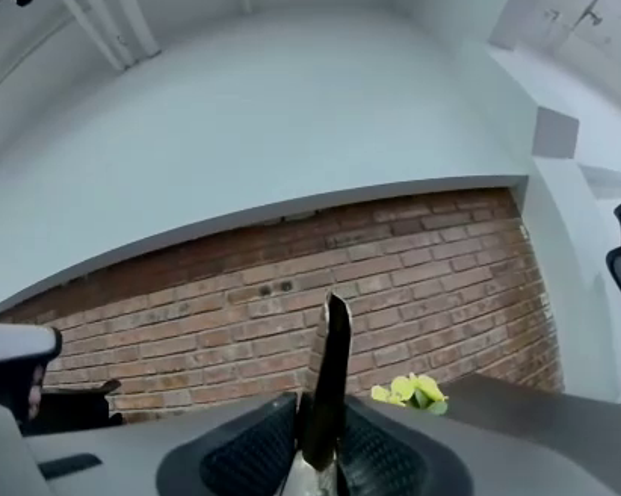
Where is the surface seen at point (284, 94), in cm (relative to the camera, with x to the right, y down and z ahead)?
(-10.5, -62.5, 85.9)

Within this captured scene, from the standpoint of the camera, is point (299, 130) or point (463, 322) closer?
point (463, 322)

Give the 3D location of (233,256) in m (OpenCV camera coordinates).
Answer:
(-0.266, 0.025, 0.769)

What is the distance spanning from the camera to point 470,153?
0.761m

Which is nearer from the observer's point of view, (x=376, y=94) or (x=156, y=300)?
(x=156, y=300)

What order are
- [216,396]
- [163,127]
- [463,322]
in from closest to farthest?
[216,396], [463,322], [163,127]

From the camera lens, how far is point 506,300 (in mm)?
689

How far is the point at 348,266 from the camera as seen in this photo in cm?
74.8

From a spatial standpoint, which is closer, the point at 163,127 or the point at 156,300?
the point at 156,300

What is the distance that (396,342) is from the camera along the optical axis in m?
0.656

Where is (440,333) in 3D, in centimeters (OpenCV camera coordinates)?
(43.5, 27.4, 65.9)

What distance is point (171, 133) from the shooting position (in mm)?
807

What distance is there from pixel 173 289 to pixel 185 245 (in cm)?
16.5

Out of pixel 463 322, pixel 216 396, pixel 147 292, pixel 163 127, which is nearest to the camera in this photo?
pixel 216 396

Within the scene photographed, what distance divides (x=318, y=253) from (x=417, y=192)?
420 mm

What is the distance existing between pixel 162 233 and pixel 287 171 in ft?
1.458

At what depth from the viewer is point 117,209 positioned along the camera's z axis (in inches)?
27.58

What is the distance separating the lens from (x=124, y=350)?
0.654 m

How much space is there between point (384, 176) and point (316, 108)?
0.387m

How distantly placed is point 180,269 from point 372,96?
1004 mm

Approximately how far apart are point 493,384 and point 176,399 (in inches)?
39.32

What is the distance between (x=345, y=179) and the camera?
0.708 metres

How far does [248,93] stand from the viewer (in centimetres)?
87.0
